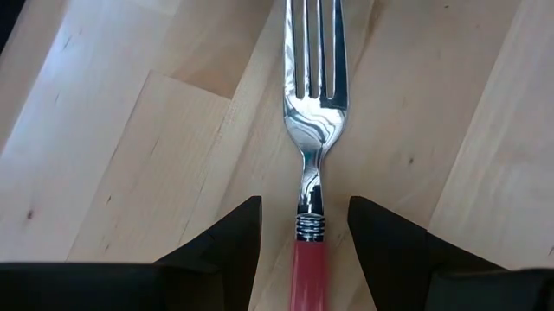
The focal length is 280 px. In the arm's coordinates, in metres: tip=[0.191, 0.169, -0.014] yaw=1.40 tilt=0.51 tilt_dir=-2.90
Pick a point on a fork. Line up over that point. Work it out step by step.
Fork: pixel (316, 130)
Where the gripper would land: (305, 206)
Gap right in the image ~ 0.005 m
Gap up in the image ~ 0.027 m
Image right, in the arm's axes = (cos(yaw), sin(yaw)) = (cos(1.40), sin(1.40)) = (0.170, 0.985)
Image up, in the arm's axes = (-sin(yaw), cos(yaw)) = (-0.985, 0.170)
Move = gap right * image right + gap up * image up = 0.005 * (0.170, 0.985) + 0.027 * (-0.985, 0.170) = (-0.026, 0.010) m
Target = tip + move = (0.191, 0.169) + (-0.026, 0.010) = (0.165, 0.179) m
Length of the move = sqrt((-0.026)**2 + 0.010**2) = 0.028 m
Lined up already (within 0.02 m)? 0.028 >= 0.02, so no
